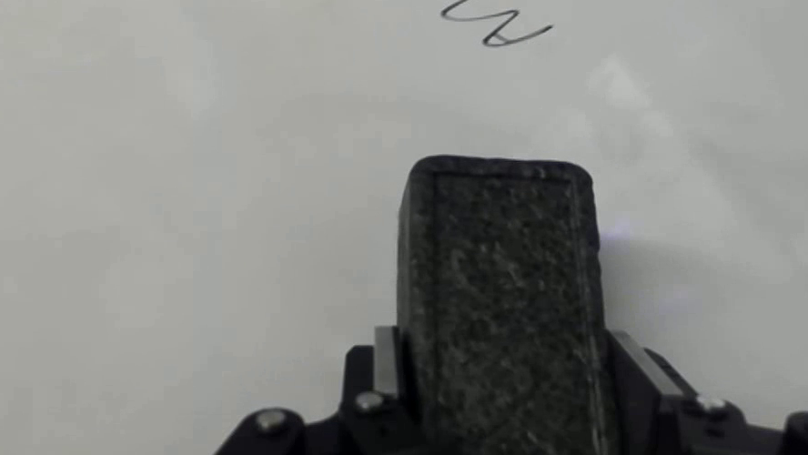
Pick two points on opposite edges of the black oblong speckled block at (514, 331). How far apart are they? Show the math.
Actual span ≈ 4.7 cm
Edges: (405, 344), (603, 321)
Span in pixels = √((603 - 405)² + (344 - 321)²) = 199 px
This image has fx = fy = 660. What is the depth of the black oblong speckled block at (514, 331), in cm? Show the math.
Depth = focal length × actual span / span in pixels = 660 × 4.7 / 199 = 15.6 cm
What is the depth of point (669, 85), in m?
0.271
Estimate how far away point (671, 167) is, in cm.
25.4
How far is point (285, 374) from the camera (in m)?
0.174
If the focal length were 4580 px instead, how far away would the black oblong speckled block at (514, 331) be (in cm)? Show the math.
Depth = focal length × actual span / span in pixels = 4580 × 4.7 / 199 = 108.2 cm
